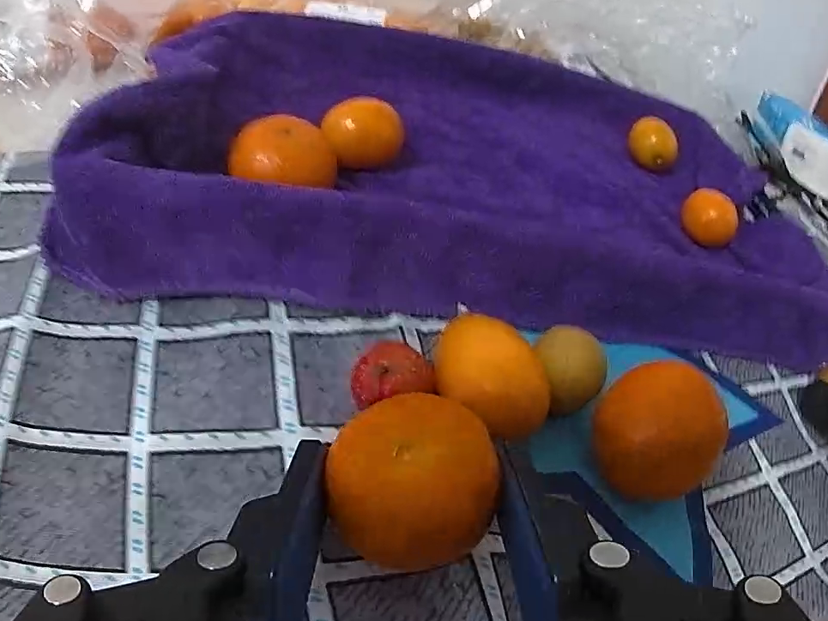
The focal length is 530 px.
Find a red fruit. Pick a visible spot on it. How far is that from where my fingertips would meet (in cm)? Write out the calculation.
Where the fingertips would meet: at (410, 458), depth ≈ 13.1 cm
Red fruit: at (389, 370), depth ≈ 13.9 cm
Ahead = object depth − fingertip depth = 13.9 − 13.1 = 0.8 cm
Right of the fingertips ≈ -0.6 cm
Down from the fingertips ≈ -2.2 cm
Distance = √(ahead² + right² + down²) = √(0.8² + (-0.6)² + (-2.2)²) = 2.4 cm
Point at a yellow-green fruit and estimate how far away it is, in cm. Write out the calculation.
Location: (570, 370)
Opposite edges: (563, 326), (583, 405)
Span in the image = √((583 − 563)² + (405 − 326)²) = 81 px
True span ≈ 2.5 cm
Depth = focal length × true span ÷ span in the image = 530 × 2.5 ÷ 81 = 16.4 cm
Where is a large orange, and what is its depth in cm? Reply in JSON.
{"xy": [410, 481], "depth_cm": 9.9}
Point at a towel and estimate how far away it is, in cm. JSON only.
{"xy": [463, 223], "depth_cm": 15.8}
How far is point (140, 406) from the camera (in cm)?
13.2
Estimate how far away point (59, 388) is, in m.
0.127
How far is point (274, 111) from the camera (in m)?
0.245
